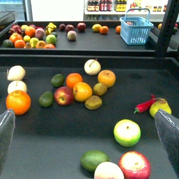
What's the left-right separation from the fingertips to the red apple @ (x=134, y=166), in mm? Close to 158mm to the right.
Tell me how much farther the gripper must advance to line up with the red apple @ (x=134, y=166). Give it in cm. 18.9cm more.
